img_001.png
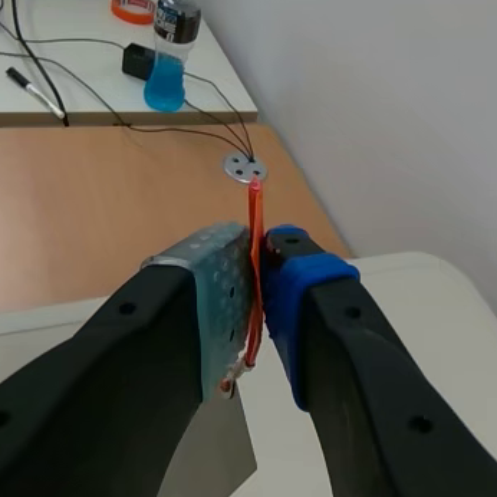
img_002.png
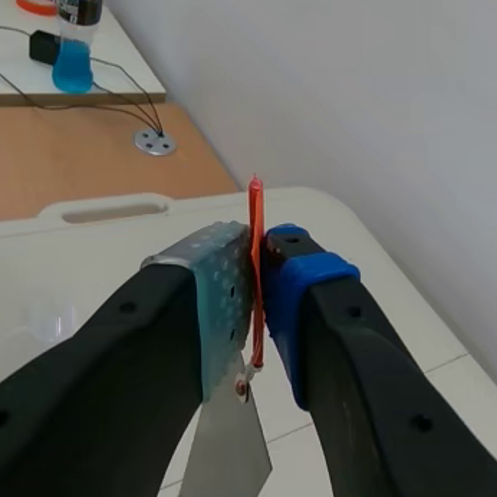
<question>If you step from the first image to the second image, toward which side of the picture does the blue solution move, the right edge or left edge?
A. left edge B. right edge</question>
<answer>A. left edge</answer>
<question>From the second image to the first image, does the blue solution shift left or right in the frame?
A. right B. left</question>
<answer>A. right</answer>
